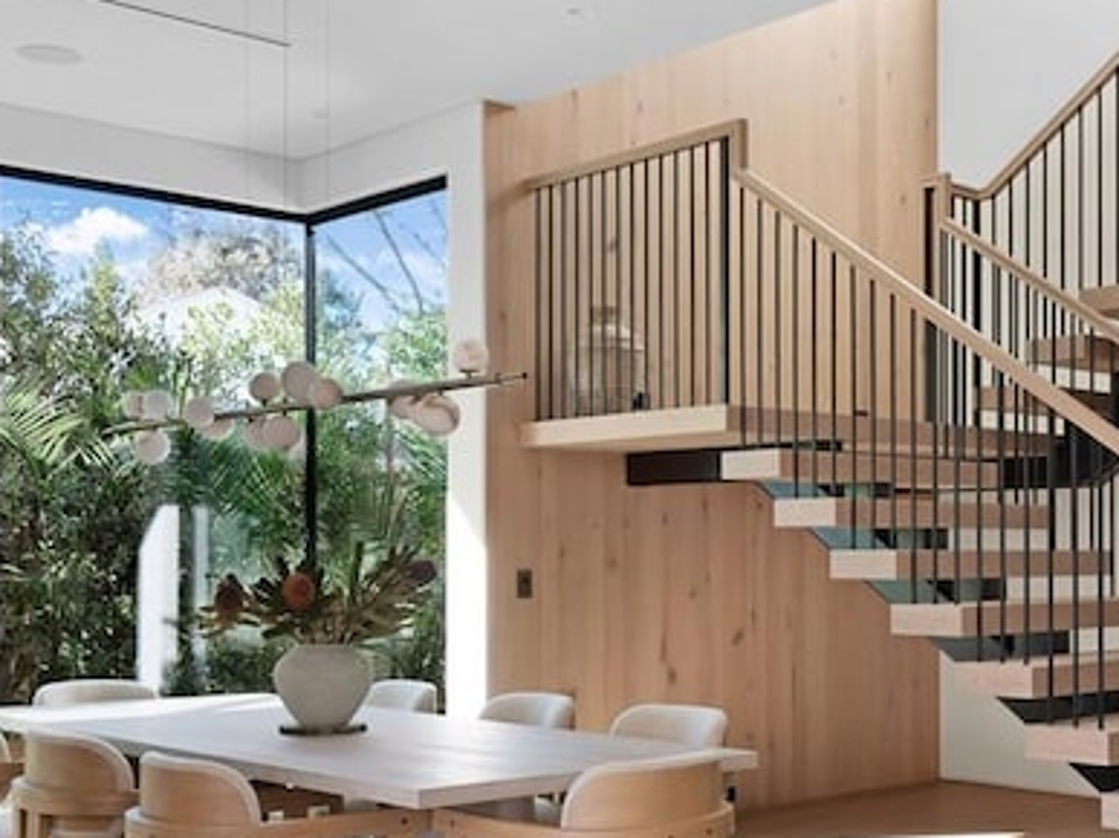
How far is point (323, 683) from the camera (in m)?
4.469
